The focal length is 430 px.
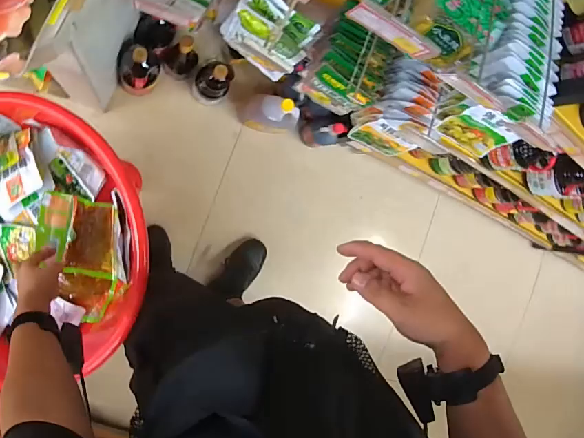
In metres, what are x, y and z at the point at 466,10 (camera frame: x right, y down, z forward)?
(0.238, -0.266, 0.476)

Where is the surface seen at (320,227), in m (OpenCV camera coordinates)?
(0.097, 0.029, 1.424)

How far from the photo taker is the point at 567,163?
3.123ft

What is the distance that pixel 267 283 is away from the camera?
4.339 feet

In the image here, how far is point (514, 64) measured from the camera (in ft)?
1.66

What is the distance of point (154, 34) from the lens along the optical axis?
106.8 centimetres

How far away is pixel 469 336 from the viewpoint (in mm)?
385

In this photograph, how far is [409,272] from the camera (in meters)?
0.41

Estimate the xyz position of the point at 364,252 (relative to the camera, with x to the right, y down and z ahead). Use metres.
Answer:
(0.074, 0.035, 0.433)

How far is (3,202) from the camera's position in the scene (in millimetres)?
626

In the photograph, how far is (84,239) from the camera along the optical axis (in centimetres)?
71.4

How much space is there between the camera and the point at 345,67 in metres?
0.67
